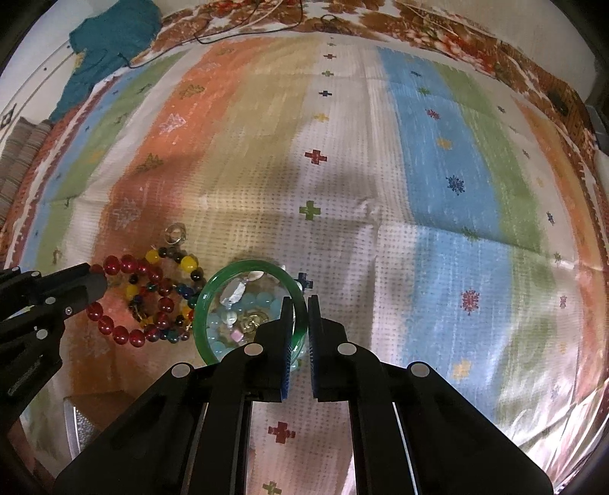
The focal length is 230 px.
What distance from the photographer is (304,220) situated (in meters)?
0.179

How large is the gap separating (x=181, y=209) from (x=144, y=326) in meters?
0.110

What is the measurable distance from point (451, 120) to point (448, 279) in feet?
0.721

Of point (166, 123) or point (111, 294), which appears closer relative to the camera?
point (111, 294)

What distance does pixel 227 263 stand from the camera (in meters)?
0.173

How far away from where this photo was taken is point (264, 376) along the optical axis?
0.069 metres

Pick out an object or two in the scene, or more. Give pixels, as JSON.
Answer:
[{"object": "green bangle", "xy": [213, 289]}]

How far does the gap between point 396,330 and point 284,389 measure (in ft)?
0.366

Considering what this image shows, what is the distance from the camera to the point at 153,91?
0.266m

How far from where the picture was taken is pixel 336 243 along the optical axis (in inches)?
6.76

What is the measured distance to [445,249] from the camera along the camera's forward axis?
0.165 metres

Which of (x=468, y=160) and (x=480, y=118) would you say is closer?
(x=468, y=160)

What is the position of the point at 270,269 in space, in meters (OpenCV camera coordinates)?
(-0.019, 0.012, 0.132)

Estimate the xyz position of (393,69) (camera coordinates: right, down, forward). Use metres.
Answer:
(0.141, -0.282, 0.267)

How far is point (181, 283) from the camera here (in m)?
0.168

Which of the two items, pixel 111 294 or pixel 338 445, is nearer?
pixel 338 445

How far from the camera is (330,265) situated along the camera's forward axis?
0.167m

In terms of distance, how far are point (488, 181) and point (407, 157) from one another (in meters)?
0.107
